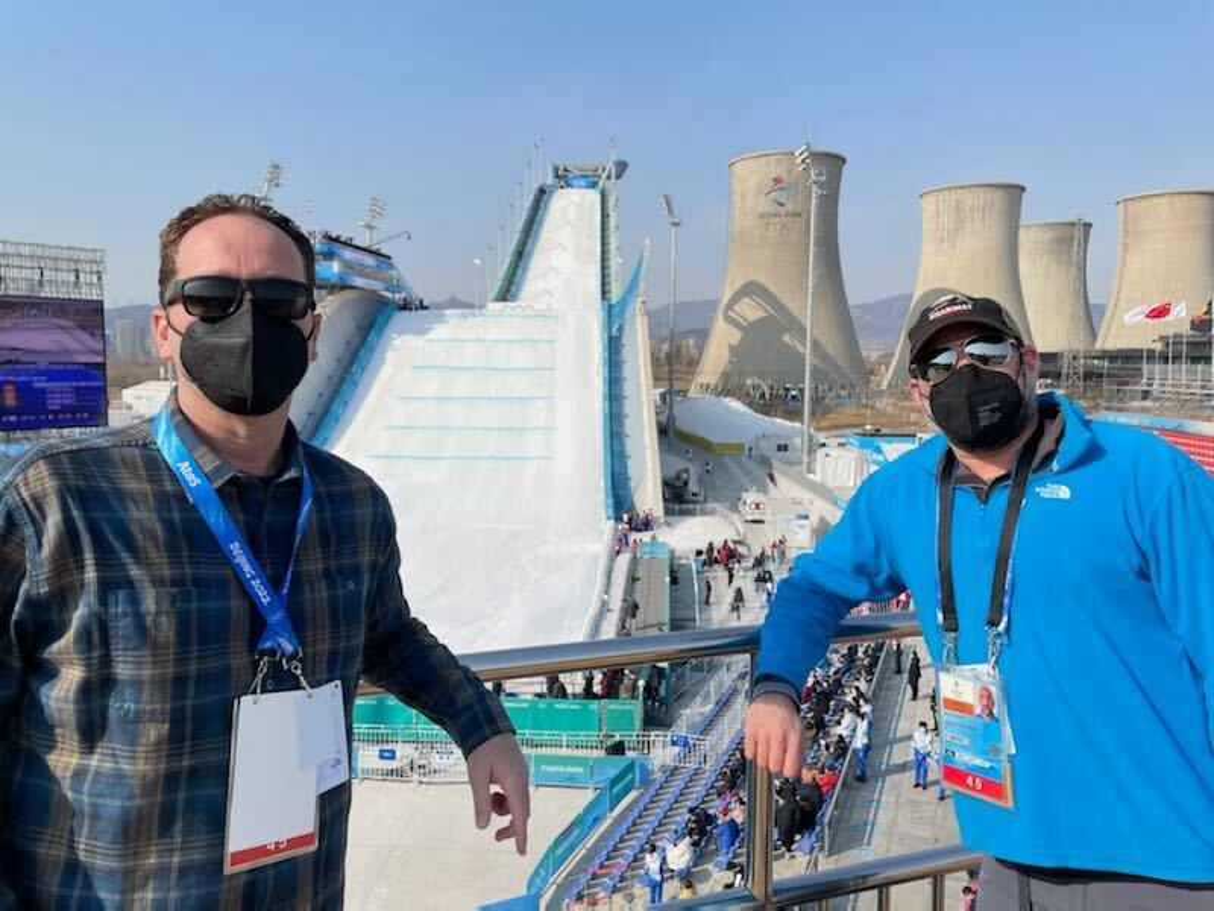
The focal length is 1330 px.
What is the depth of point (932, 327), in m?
1.611
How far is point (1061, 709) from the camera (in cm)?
146.4
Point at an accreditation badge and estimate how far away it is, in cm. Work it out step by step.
Pixel: (974, 734)
Opposite edges: (964, 665), (985, 799)
Size in the image = √((985 - 964)² + (799 - 665)²) = 136 px
Physical size ≈ 15.5 cm
Depth = focal length × physical size / size in the image = 1330 × 15.5 / 136 = 151.6 cm
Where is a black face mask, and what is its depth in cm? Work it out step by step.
Pixel: (245, 360)
Opposite edges: (181, 354), (307, 365)
Size in the image = √((307 - 181)² + (365 - 354)²) = 126 px
Physical size ≈ 12.3 cm
Depth = focal length × physical size / size in the image = 1330 × 12.3 / 126 = 129.8 cm
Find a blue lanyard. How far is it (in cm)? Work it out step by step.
Pixel: (237, 544)
Opposite edges: (161, 410), (301, 653)
Size in the image = √((301 - 161)² + (653 - 410)²) = 280 px
Physical size ≈ 26.3 cm
Depth = focal length × physical size / size in the image = 1330 × 26.3 / 280 = 124.9 cm
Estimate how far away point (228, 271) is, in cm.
130.7
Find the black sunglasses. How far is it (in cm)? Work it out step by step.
Pixel: (234, 292)
Opposite edges: (164, 293), (314, 298)
Size in the image = √((314 - 164)² + (298 - 293)²) = 150 px
Physical size ≈ 14.7 cm
Depth = focal length × physical size / size in the image = 1330 × 14.7 / 150 = 130.3 cm
